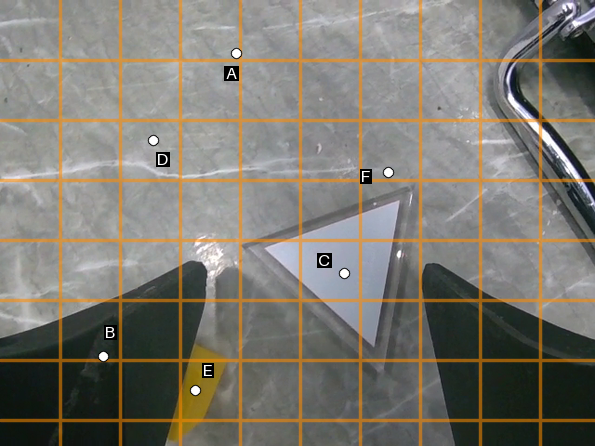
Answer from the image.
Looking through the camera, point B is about 87 mm away.
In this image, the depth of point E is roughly 136 mm.
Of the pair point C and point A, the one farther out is point A.
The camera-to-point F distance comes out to 162 mm.
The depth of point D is 182 mm.
